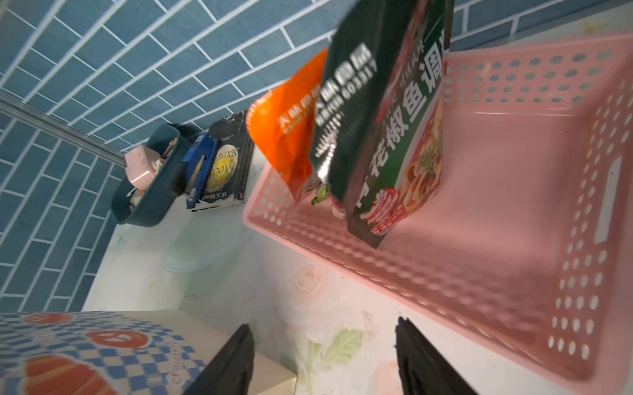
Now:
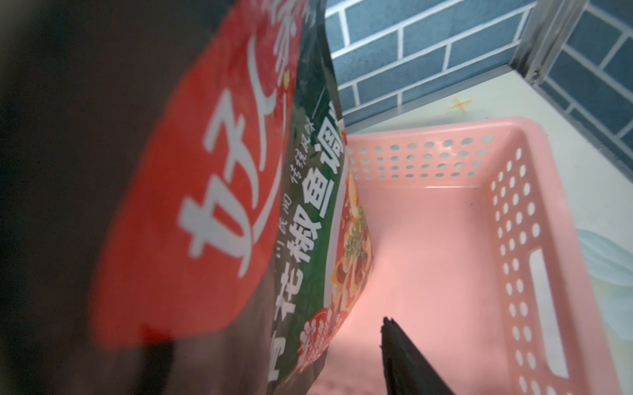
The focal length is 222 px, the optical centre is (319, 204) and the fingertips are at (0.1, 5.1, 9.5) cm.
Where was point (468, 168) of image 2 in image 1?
[574, 92]
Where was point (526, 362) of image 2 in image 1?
[574, 249]
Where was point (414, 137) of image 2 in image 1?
[520, 53]
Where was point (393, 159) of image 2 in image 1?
[492, 79]
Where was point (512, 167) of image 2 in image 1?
[625, 85]
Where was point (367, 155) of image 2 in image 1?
[465, 74]
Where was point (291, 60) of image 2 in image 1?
out of view
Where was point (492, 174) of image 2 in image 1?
[600, 98]
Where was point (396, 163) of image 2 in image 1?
[493, 84]
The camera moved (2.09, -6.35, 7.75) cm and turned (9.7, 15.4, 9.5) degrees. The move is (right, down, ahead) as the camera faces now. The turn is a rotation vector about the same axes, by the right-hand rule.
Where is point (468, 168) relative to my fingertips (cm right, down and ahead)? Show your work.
Same point in image 1: (574, 92)
Lens distortion: small, but non-square pixels can throw off triangulation
Depth by eye ≈ 21.8 cm
Right of the camera ≈ 14.6 cm
Down from the camera ≈ -3.3 cm
From the fingertips = (right, down, depth) − fingertips = (14.6, -3.3, 21.8) − (0.1, 5.1, 9.5) = (14.5, -8.4, 12.3) cm
Between the fingers? no
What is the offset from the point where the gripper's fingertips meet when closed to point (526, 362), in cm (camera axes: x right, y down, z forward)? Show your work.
Same point in image 1: (574, 249)
Lens distortion: small
Corrected for the turn = (574, 249) rotated by (-9.7, -15.4, -9.5) degrees = (477, 244)
Disparity in y = 244 − 362 = -118 px
Pixels from centre = 244 − 204 = 40 px
Depth = (focal length × move down − pixels from centre × move ahead) ÷ disparity = (222 × (-6.35) − 40 × 7.75) ÷ (-118) = (-1409.7 − 310) ÷ (-118) = -1719.7 ÷ (-118) = 14.6 cm
Right of the camera ≈ 13.7 cm
Down from the camera ≈ 9.7 cm
From the fingertips = (right, down, depth) − fingertips = (13.7, 9.7, 14.6) − (0.1, 5.1, 9.5) = (13.6, 4.6, 5.1) cm
Between the fingers? no
